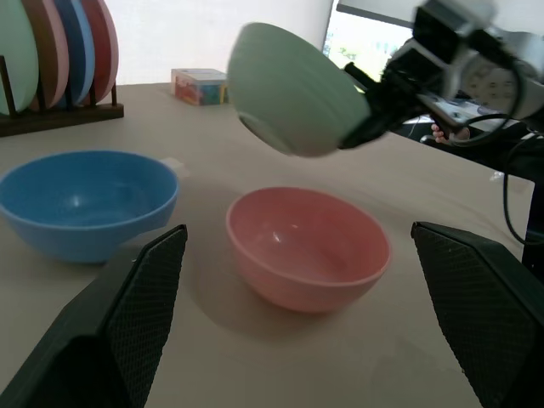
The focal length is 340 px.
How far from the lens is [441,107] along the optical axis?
0.286 m

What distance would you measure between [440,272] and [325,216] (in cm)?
22.5

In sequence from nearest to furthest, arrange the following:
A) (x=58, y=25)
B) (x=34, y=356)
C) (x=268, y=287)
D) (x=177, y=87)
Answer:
(x=34, y=356) → (x=268, y=287) → (x=58, y=25) → (x=177, y=87)

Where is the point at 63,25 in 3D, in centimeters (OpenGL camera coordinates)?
(-27.3, 23.6, -43.3)

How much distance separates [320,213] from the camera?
1.024ft

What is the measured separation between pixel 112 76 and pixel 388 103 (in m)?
0.413

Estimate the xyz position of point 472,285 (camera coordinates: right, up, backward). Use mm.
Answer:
(44, -17, -73)

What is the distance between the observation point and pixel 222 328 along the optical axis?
0.771 ft

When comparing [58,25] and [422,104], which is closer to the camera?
[422,104]

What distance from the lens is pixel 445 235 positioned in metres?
0.084

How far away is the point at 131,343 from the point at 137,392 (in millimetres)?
11

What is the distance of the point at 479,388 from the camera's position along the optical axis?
7.3cm

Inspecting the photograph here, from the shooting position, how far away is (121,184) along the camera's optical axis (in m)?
0.320

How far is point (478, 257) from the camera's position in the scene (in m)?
0.071

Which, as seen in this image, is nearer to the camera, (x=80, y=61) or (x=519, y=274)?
(x=519, y=274)

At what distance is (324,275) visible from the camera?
28.7 centimetres

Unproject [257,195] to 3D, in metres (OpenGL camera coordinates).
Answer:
(-0.012, 0.009, -0.297)

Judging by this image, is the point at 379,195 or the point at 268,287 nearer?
the point at 268,287

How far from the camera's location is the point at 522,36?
30.5 centimetres

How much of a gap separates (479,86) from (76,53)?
0.489 metres

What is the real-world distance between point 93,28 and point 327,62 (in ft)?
1.299

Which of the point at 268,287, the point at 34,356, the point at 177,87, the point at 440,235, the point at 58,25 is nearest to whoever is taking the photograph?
the point at 34,356

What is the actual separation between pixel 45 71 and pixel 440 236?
52.7 centimetres
